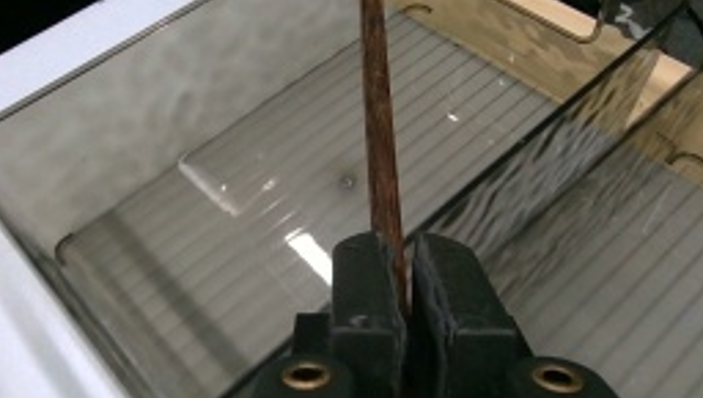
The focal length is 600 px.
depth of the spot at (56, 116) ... 0.25 meters
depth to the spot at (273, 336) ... 0.25 meters
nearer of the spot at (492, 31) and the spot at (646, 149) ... the spot at (646, 149)
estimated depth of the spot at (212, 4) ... 0.27 meters
